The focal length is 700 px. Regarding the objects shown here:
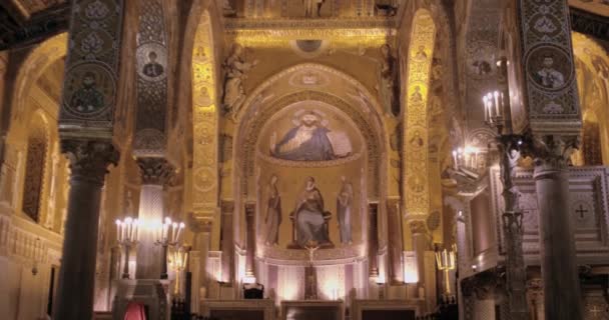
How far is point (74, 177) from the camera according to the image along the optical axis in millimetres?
9648

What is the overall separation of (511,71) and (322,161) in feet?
44.5

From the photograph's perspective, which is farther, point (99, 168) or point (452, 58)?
point (452, 58)

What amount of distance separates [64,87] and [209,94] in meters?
8.97

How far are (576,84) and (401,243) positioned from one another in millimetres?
11091

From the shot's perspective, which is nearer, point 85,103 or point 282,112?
point 85,103

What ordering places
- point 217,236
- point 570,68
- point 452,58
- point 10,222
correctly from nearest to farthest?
point 570,68 < point 452,58 < point 10,222 < point 217,236

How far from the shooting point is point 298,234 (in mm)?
22844

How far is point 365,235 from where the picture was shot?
2166 centimetres

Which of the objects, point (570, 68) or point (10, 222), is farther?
point (10, 222)

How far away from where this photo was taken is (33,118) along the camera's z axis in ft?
56.2

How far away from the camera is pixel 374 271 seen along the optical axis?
2072 centimetres

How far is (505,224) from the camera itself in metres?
7.59

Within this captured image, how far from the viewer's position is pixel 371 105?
20.7m

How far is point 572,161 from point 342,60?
755 cm

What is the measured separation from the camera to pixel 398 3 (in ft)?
64.5

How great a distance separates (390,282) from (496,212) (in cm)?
996

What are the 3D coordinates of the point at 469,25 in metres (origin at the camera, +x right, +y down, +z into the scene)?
(2.83, -2.32, 12.03)

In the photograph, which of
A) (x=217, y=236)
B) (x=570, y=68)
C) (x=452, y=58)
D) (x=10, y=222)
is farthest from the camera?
(x=217, y=236)

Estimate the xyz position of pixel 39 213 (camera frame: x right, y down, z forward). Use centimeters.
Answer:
(-662, 134, 1750)

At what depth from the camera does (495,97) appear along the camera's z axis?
8539 millimetres

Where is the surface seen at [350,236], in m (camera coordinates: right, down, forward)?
(1.47, 2.47, 22.56)

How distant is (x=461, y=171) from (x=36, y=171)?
1110 cm
